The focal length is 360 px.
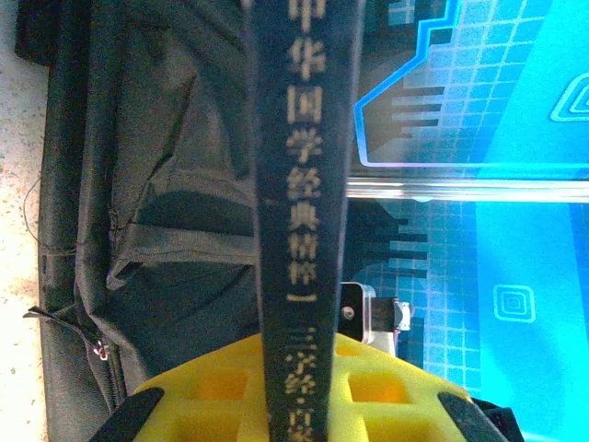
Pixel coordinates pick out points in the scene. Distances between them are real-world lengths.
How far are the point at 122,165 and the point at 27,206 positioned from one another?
0.063m

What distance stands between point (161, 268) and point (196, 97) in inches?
5.49

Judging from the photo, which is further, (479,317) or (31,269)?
(479,317)

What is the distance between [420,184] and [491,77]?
338 mm

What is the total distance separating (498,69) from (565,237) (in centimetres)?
44.3

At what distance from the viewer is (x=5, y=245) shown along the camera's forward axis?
21.3 cm

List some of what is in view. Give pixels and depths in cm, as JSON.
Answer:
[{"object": "backpack", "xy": [139, 184], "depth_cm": 24.5}]

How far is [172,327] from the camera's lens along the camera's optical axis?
1.004 ft

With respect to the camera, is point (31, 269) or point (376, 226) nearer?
point (31, 269)

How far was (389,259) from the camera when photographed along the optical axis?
847 millimetres

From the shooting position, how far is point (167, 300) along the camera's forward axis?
0.995 feet

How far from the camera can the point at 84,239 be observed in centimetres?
22.1

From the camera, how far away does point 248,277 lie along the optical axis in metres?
0.442

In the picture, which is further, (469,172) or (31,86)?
(469,172)

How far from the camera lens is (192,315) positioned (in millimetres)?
337

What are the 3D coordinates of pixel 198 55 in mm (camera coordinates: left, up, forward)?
(72, 124, 267)

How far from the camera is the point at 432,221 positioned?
0.855 meters

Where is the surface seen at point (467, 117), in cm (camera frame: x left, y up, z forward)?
(-31.6, 18.9, 65.1)
